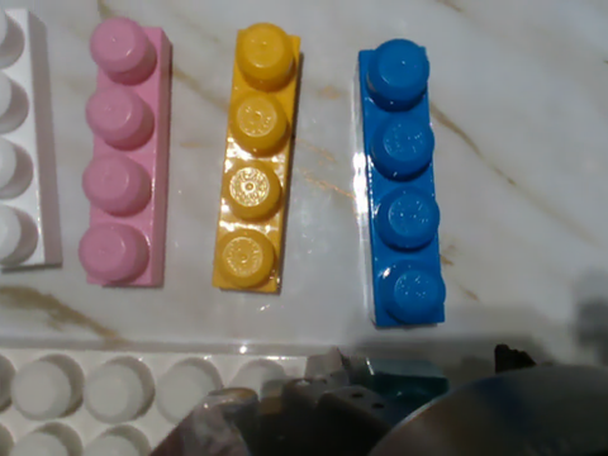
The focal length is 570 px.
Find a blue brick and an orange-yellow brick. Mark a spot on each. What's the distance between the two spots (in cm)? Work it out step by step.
Blue brick: at (403, 184), depth ≈ 25.7 cm
Orange-yellow brick: at (250, 160), depth ≈ 27.4 cm
Offset in the image plane ≈ 7.2 cm
Depth offset = 27.4 - 25.7 = 1.7 cm
Total distance = √(offset in the image plane² + depth offset²) = √(7.2² + 1.7²) = 7.4 cm
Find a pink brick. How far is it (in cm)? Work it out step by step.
Position in the image: (122, 151)
Edge pixels: (94, 150), (167, 154)
Apparent span = √((167 - 94)² + (154 - 150)²) = 73 px
Real span ≈ 3.4 cm
Depth = focal length × real span / apparent span = 570 × 3.4 / 73 = 26.5 cm
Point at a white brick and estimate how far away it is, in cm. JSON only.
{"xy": [3, 139], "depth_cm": 26.3}
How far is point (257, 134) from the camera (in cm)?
26.1
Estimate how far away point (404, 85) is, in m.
0.244
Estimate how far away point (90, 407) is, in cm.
25.2
